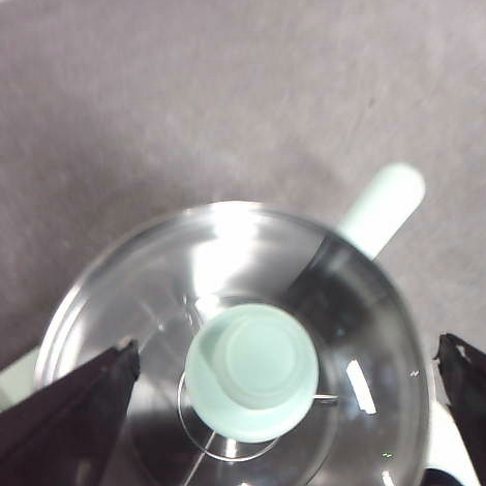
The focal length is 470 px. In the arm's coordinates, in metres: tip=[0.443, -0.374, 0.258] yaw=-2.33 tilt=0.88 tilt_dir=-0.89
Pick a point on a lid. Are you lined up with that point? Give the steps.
Lid: pixel (179, 276)
Where the gripper would land if it went straight down: (276, 382)
Error right in the image ≈ -0.040 m
Error up in the image ≈ 0.058 m
Image right, in the arm's axes = (cos(yaw), sin(yaw)) = (cos(-2.33), sin(-2.33)) = (-0.688, -0.725)
Image up, in the arm's axes = (-sin(yaw), cos(yaw)) = (0.725, -0.688)
Move = error right · image right + error up · image up = -0.040 · (-0.688, -0.725) + 0.058 · (0.725, -0.688) = (0.070, -0.011) m
New position = tip + move = (0.443, -0.374) + (0.070, -0.011) = (0.513, -0.385) m
Length of the move = √(0.070² + (-0.011)²) = 0.071 m
Lined up (within 0.02 m)? 0.071 ≥ 0.02, so no
